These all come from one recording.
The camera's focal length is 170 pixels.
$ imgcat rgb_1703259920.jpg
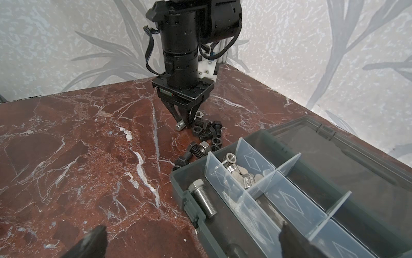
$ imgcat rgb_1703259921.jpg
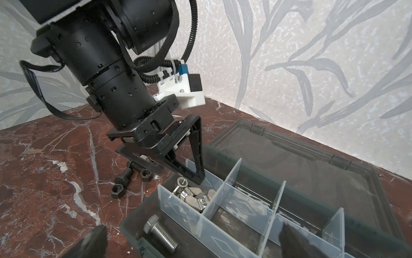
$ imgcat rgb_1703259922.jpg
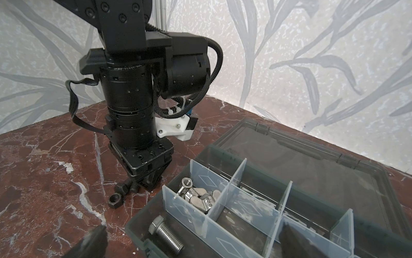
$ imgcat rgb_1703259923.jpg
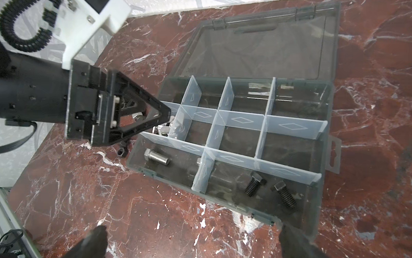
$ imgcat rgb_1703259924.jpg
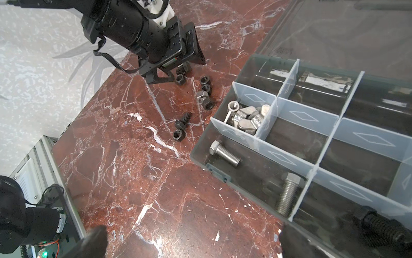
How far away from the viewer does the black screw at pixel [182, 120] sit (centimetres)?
34.6
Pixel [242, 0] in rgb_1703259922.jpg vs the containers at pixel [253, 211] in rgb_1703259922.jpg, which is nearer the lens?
containers at pixel [253, 211] in rgb_1703259922.jpg
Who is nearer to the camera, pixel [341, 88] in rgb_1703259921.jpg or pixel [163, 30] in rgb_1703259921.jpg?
pixel [163, 30] in rgb_1703259921.jpg
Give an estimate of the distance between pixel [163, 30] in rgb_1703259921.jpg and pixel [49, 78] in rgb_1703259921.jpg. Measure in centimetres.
51.2
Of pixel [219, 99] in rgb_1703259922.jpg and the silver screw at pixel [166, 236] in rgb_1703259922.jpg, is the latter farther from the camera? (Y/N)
N
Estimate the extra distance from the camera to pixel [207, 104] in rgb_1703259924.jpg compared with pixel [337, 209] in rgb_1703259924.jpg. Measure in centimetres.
11.4
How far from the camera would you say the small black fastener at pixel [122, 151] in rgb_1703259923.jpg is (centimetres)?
38.8
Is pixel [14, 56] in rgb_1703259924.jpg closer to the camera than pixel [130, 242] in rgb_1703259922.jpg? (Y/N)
N
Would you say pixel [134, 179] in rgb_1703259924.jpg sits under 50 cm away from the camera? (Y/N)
Y
